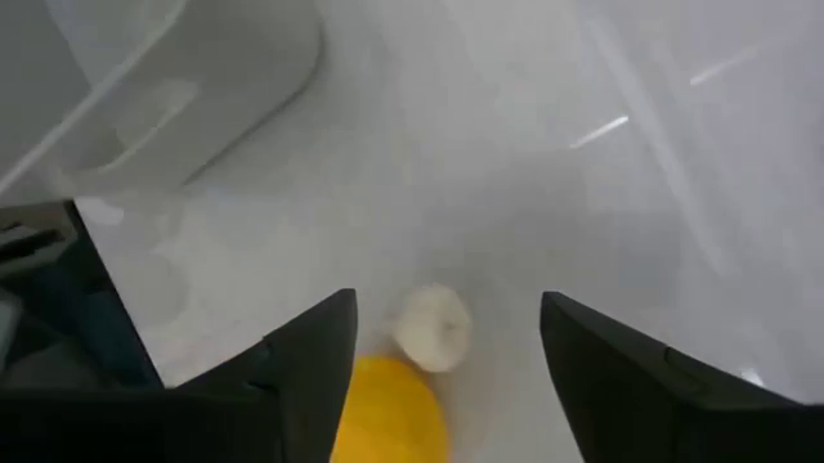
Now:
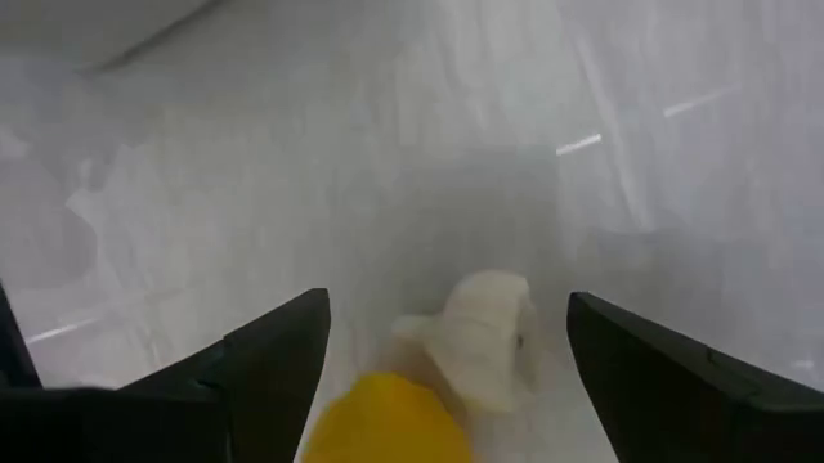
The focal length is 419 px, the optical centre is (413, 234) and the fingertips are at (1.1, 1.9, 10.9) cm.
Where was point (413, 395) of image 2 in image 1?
[389, 366]
